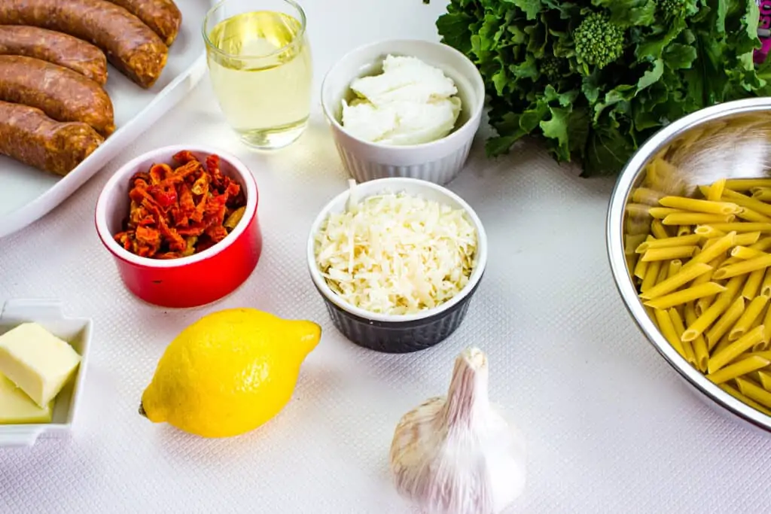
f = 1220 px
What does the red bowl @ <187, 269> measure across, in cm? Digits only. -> 8.7
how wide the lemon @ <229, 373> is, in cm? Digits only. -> 5.7
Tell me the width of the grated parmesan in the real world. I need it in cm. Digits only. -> 7.9
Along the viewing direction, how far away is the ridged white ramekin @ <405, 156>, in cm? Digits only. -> 65.4
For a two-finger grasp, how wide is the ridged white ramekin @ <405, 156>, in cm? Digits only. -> 8.8
